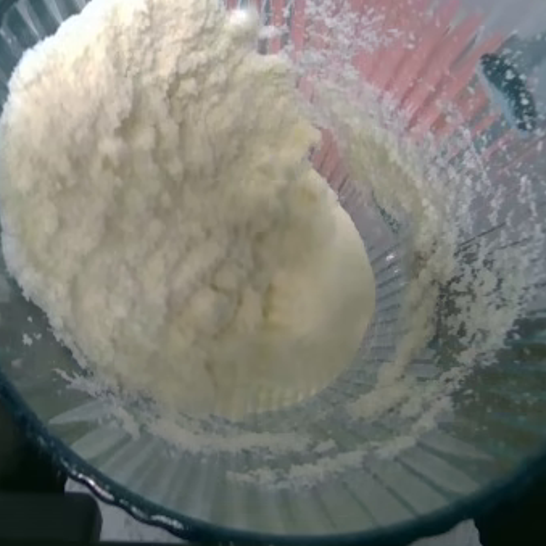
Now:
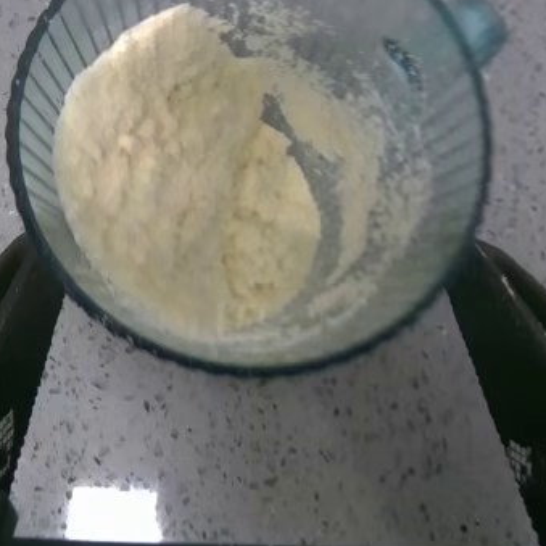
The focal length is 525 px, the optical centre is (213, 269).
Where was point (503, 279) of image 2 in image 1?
on the gripper
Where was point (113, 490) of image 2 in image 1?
out of view
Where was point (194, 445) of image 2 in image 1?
out of view
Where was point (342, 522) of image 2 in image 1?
out of view
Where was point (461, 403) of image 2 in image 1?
out of view
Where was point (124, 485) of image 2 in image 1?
out of view
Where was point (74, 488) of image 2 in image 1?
out of view
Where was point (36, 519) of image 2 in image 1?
out of view
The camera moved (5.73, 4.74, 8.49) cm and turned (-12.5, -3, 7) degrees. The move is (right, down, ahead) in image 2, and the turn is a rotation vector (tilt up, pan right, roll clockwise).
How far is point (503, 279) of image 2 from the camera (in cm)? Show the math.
In image 1: it moves with the camera, so can't triangulate
Depth by eye ≈ 9.6 cm
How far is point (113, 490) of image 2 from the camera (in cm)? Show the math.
In image 1: out of view, so can't triangulate
Depth by eye ≈ 18.4 cm
